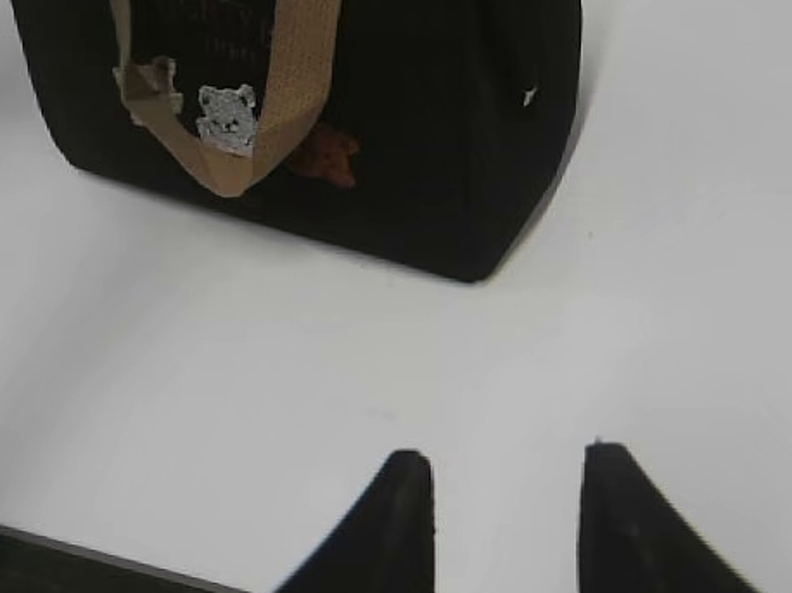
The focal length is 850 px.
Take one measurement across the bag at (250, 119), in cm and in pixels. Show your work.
Actual span ≈ 28.2 cm
Opposite edges: (44, 119), (576, 119)
Span in the image = 576 − 44 = 532 px
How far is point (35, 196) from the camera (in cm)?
46.6
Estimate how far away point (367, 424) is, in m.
0.38
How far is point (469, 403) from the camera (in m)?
0.39
